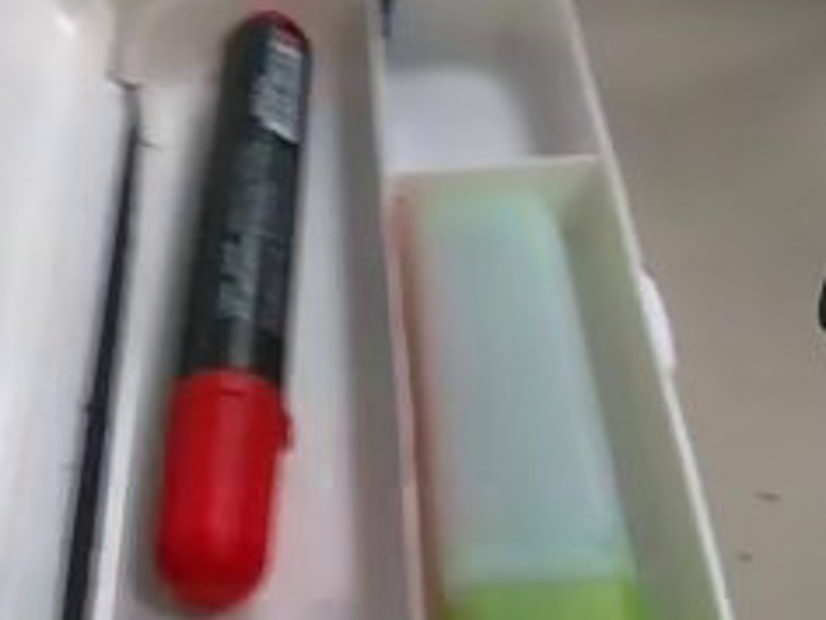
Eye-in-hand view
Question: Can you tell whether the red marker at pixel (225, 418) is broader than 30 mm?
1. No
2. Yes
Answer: 1.

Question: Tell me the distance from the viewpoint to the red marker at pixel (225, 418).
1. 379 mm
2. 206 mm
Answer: 2.

